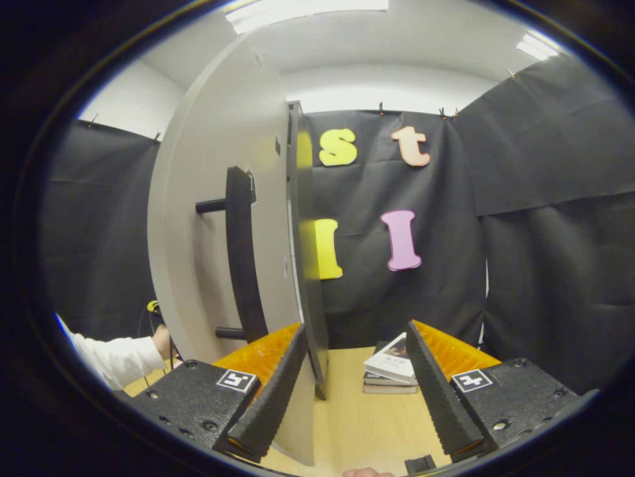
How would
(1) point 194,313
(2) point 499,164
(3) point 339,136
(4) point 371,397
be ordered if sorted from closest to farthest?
(1) point 194,313 < (4) point 371,397 < (2) point 499,164 < (3) point 339,136

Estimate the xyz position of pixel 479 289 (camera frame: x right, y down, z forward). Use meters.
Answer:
(0.734, 0.267, 0.735)

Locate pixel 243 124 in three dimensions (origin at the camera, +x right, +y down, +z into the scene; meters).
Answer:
(-0.094, -0.150, 0.205)

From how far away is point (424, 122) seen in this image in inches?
34.52

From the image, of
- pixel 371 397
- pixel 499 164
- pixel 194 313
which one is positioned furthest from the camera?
pixel 499 164

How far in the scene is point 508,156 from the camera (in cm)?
51.7

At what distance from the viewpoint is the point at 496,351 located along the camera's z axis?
1.905 ft

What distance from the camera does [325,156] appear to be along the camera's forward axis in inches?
39.04

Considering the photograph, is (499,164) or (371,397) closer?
(371,397)

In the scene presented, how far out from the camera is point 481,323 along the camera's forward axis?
71.7 cm

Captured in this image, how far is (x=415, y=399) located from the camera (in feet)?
1.257

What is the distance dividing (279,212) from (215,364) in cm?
33.9

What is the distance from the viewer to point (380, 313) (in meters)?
0.871

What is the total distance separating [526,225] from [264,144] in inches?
34.60

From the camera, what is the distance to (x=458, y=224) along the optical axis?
0.788 meters

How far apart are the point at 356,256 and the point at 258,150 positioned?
738 millimetres

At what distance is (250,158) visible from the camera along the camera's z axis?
0.242 metres

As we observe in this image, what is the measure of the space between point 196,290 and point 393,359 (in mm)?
545

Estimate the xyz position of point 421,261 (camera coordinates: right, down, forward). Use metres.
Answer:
(0.446, 0.113, 0.833)

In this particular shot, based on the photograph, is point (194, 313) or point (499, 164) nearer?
point (194, 313)

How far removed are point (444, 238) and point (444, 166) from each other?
401 mm

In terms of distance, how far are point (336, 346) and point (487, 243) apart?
35.52 inches
